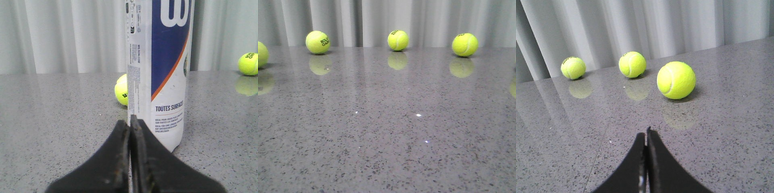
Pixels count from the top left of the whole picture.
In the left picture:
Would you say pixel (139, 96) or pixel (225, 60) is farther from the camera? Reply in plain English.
Given pixel (139, 96) and pixel (225, 60), the farther one from the lens is pixel (225, 60).
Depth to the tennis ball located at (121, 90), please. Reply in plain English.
The camera sees the tennis ball located at (121, 90) at a depth of 372 mm.
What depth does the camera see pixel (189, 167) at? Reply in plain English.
Measured from the camera, pixel (189, 167) is 70 mm away.
